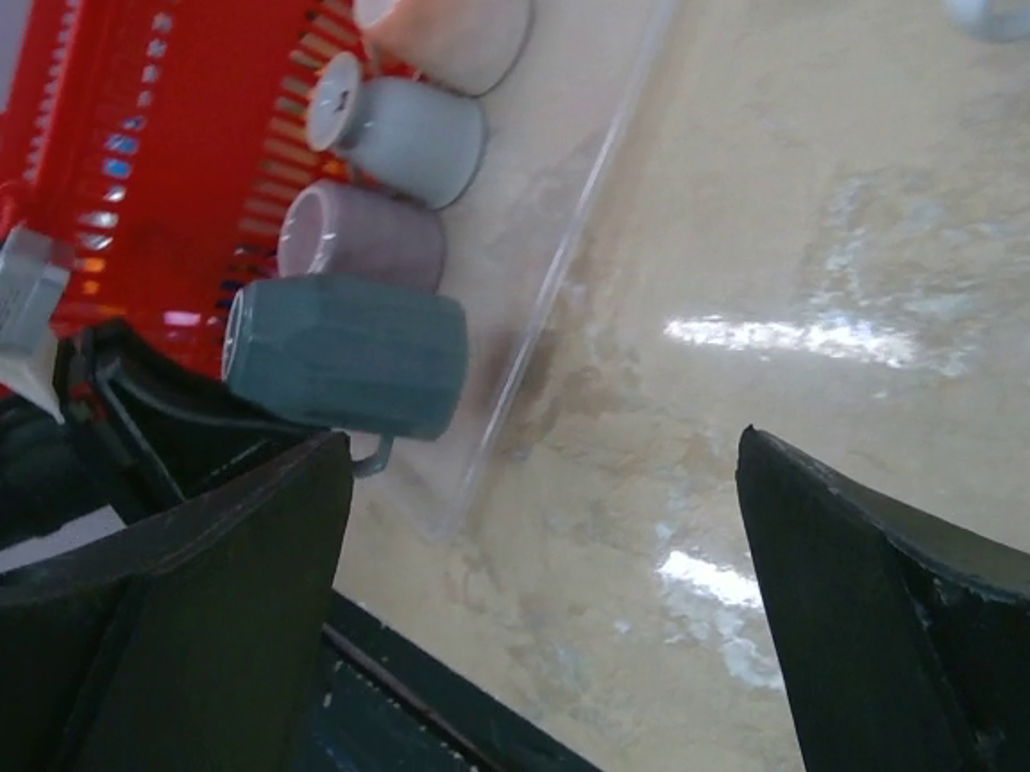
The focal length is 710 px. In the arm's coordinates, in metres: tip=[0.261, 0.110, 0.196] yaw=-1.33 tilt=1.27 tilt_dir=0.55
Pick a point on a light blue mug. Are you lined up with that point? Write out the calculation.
Light blue mug: pixel (331, 351)
Going straight down, the gripper lands at: (877, 487)
Offset right in the picture ≈ -0.209 m
Offset up in the picture ≈ 0.071 m
Picture right, in the arm's axes = (cos(yaw), sin(yaw)) = (cos(-1.33), sin(-1.33)) = (0.238, -0.971)
Picture up, in the arm's axes = (-sin(yaw), cos(yaw)) = (0.971, 0.238)
Move = offset right * picture right + offset up * picture up = -0.209 * (0.238, -0.971) + 0.071 * (0.971, 0.238) = (0.019, 0.220) m
Target = tip + move = (0.261, 0.110) + (0.019, 0.220) = (0.280, 0.330) m
Distance to move = sqrt(0.019^2 + 0.220^2) = 0.221 m
Lined up (within 0.02 m)? 0.221 >= 0.02, so no
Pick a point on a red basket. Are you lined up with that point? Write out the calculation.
Red basket: pixel (145, 145)
Going straight down, the gripper lands at: (877, 487)
Offset right in the picture ≈ -0.350 m
Offset up in the picture ≈ 0.220 m
Picture right, in the arm's axes = (cos(yaw), sin(yaw)) = (cos(-1.33), sin(-1.33)) = (0.238, -0.971)
Picture up, in the arm's axes = (-sin(yaw), cos(yaw)) = (0.971, 0.238)
Move = offset right * picture right + offset up * picture up = -0.350 * (0.238, -0.971) + 0.220 * (0.971, 0.238) = (0.130, 0.392) m
Target = tip + move = (0.261, 0.110) + (0.130, 0.392) = (0.391, 0.502) m
Distance to move = sqrt(0.130^2 + 0.392^2) = 0.413 m
Lined up (within 0.02 m)? 0.413 >= 0.02, so no
